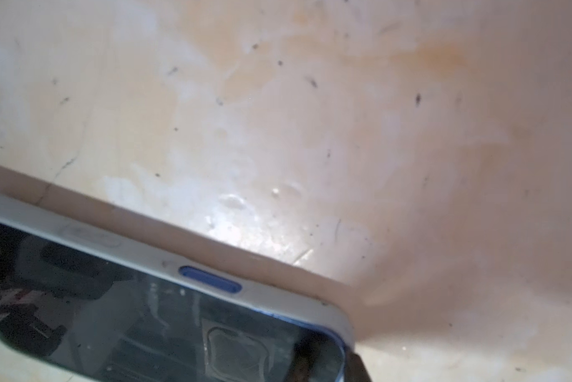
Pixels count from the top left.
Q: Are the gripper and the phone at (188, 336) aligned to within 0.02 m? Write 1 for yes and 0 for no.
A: 0
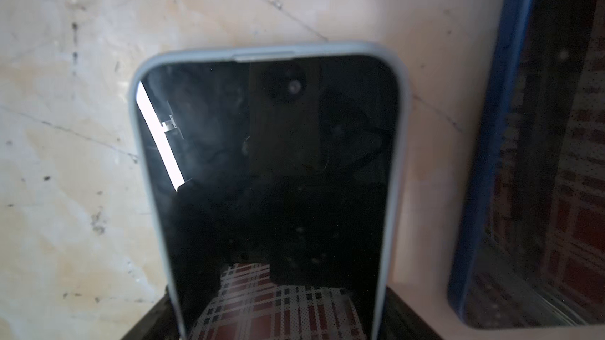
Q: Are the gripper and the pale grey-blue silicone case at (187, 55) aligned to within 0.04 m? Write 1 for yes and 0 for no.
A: 0
